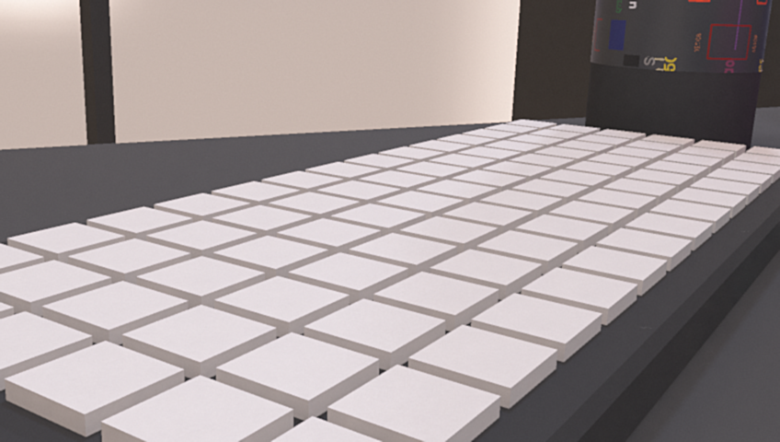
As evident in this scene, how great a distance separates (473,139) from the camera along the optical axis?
313 millimetres

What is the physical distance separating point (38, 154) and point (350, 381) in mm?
271

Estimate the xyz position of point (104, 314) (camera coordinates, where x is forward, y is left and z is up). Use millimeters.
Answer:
(134, 45, -15)

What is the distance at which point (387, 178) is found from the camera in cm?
24.1

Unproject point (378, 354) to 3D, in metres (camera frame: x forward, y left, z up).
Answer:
(0.125, 0.002, -0.020)

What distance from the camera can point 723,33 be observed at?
0.359 meters

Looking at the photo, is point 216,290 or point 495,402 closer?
point 495,402

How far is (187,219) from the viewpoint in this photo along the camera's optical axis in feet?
0.624

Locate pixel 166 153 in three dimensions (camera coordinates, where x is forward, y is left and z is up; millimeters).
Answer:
(357, 93, 28)

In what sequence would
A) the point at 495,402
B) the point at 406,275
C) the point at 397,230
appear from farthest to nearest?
the point at 397,230 > the point at 406,275 > the point at 495,402

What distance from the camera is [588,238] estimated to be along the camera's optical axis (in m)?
0.188

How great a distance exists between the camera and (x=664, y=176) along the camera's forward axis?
25.8 cm

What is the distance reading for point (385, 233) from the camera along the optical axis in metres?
0.190

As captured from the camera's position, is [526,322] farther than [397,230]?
No

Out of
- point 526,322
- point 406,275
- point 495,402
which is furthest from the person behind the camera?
point 406,275

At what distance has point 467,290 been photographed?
0.495 ft

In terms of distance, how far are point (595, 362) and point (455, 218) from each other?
77 mm

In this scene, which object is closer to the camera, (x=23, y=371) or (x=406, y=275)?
(x=23, y=371)

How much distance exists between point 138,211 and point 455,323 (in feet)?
0.297

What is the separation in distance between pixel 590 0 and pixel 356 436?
1.316m

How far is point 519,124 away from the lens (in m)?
0.354

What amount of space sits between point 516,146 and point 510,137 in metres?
0.026

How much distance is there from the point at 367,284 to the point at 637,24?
0.261 m
